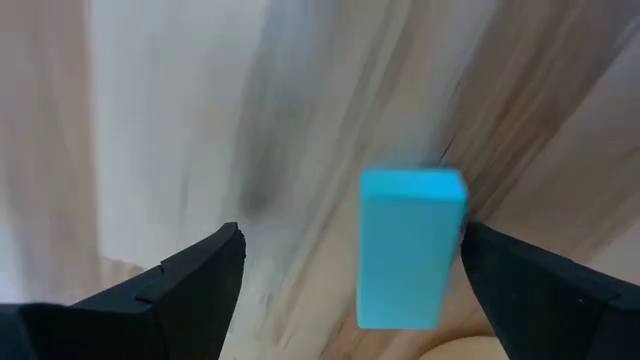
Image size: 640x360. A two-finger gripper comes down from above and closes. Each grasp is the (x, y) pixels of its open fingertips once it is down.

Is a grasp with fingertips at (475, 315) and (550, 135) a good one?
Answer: No

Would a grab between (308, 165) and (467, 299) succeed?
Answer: No

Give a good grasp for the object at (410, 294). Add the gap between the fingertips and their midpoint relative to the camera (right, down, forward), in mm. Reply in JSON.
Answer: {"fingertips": [[325, 242], [470, 244]], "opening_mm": 50, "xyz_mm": [26, 21, 114]}

